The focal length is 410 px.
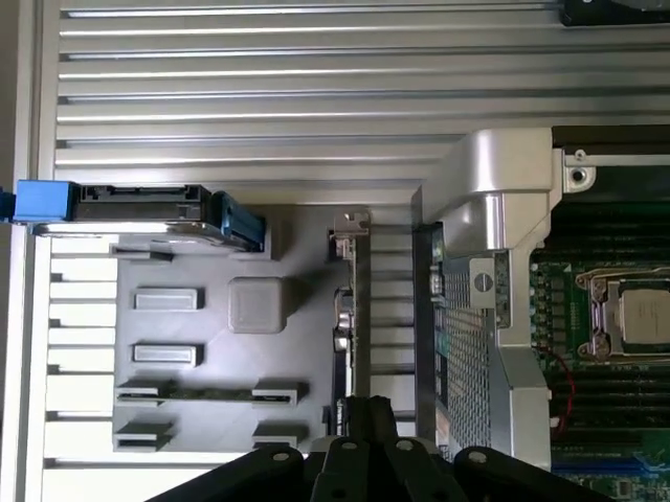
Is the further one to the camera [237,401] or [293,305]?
[293,305]

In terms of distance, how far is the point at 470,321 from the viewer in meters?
0.244

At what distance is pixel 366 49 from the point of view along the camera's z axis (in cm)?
37.3

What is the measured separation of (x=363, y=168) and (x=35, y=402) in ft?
1.162

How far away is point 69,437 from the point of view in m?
0.354

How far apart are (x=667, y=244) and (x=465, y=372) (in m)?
0.221

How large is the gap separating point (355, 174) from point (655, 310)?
0.873 ft

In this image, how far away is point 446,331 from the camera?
301 mm

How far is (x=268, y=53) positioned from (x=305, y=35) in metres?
0.038

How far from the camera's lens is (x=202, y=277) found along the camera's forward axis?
1.157ft

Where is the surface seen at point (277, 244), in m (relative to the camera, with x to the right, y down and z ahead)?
(-0.046, -0.010, 0.341)

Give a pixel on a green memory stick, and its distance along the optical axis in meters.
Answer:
[210,393], 0.335 meters

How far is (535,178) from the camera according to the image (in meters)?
0.189

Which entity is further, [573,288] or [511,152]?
[573,288]

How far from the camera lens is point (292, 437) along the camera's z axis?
1.058 feet

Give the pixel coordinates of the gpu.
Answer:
(358, 304)

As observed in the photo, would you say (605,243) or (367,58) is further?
(367,58)

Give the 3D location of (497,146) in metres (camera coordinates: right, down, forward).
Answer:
(0.076, -0.051, 0.191)

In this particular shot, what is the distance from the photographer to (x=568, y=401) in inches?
12.74
